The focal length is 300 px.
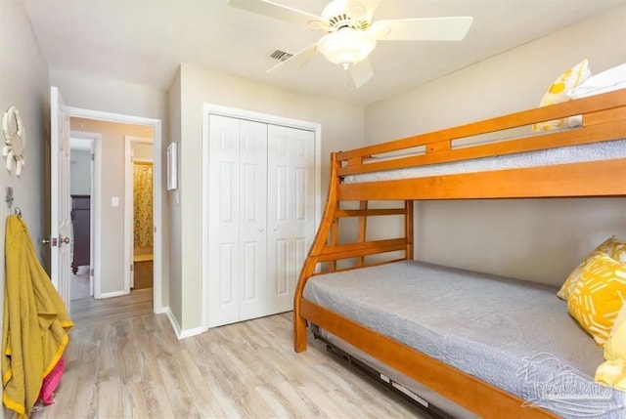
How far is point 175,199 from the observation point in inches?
111

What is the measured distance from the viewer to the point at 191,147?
2.64 m

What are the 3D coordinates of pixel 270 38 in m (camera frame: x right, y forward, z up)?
(-0.31, 2.19, 1.23)

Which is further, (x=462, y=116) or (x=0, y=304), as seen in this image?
(x=462, y=116)

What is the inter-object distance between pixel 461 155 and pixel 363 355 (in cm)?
125

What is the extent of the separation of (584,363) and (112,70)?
3.63 m

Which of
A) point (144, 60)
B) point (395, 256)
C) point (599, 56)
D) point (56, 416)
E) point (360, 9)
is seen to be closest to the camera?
point (360, 9)

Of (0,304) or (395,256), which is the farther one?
(395,256)

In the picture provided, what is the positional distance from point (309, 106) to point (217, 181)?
4.38 feet

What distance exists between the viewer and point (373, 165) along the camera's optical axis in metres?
2.10

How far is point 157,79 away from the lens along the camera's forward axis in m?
2.92

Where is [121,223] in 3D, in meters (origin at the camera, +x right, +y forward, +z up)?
(-2.40, 3.82, -0.17)

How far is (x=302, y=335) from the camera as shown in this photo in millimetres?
2326

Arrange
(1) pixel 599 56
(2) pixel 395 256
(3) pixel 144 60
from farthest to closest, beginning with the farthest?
(2) pixel 395 256, (3) pixel 144 60, (1) pixel 599 56

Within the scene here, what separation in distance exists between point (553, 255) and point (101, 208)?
4576 millimetres

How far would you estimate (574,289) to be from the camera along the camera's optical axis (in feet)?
4.74

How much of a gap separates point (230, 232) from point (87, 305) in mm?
2004

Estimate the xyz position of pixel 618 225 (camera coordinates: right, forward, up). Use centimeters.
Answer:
(189, 189, -10)

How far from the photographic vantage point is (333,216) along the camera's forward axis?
2.41 m

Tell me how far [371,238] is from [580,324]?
8.02 ft

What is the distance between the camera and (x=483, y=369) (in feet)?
3.81

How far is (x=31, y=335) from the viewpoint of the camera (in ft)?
5.07
